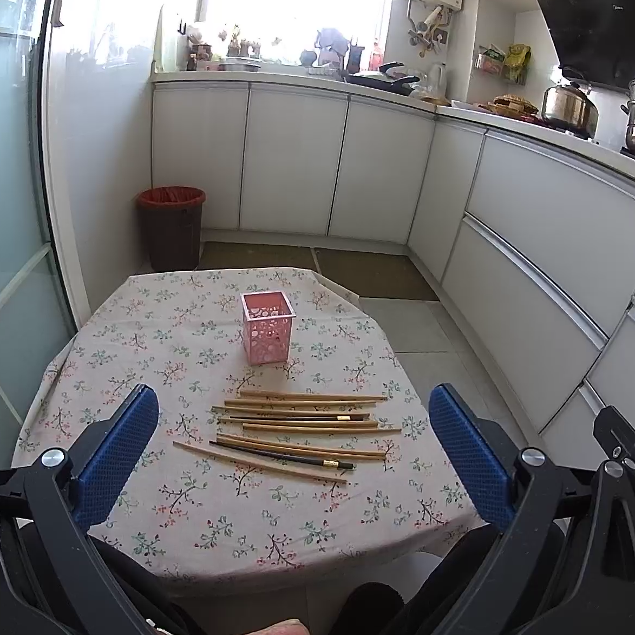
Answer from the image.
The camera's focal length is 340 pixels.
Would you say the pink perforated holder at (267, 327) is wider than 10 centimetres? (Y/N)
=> N
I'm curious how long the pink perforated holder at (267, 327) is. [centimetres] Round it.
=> 13 centimetres
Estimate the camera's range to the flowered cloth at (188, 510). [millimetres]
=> 331 millimetres
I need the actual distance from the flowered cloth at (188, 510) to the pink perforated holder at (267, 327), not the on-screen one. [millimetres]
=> 301 millimetres
